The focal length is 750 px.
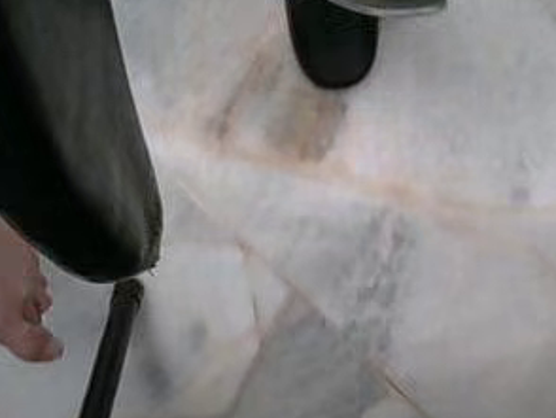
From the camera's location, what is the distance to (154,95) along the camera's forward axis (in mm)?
628

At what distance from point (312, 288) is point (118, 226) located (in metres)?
0.555

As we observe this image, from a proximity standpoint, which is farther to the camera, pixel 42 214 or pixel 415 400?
pixel 415 400

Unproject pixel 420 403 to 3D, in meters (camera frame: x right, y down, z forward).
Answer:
(0.128, 0.174, 0.654)

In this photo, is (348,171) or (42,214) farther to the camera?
(348,171)

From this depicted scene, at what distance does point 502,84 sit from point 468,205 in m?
0.102

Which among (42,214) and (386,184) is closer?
(42,214)

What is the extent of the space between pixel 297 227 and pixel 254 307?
0.254 feet

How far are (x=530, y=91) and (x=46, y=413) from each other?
1.654 feet

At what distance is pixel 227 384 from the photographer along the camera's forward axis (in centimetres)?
65.0

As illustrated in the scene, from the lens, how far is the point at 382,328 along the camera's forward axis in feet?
2.110

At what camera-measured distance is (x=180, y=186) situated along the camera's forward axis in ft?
2.081

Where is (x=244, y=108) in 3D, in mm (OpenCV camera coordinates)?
(-25, -79, 629)

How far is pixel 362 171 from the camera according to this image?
0.632 m

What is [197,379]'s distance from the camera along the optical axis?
0.649 meters

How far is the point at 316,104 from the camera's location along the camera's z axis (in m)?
0.629

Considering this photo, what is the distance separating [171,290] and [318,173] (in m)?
0.158

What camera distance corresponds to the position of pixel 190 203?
0.636 meters

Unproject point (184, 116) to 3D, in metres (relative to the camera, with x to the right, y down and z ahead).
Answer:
(-0.074, -0.073, 0.630)

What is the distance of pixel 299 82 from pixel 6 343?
0.989 ft

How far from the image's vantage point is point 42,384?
676 mm
